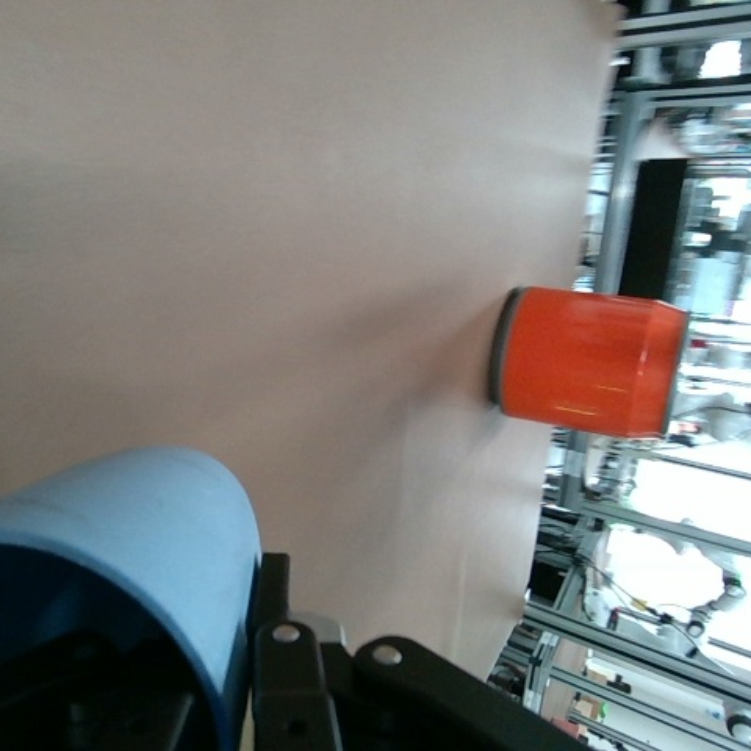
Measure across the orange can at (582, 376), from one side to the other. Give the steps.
Actual size ≈ 16.1 cm
Opposite edges: (573, 427), (598, 295)
Size in the image = √((598 − 573)² + (427 − 295)²) = 134 px
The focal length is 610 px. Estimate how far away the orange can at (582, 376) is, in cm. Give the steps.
Depth = focal length × actual size ÷ size in the image = 610 × 16.1 ÷ 134 = 73.3 cm
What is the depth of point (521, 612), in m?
1.288
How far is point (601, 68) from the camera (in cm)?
99.0
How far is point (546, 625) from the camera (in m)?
1.318
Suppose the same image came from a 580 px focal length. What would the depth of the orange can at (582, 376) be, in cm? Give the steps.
Depth = focal length × actual size ÷ size in the image = 580 × 16.1 ÷ 134 = 69.7 cm
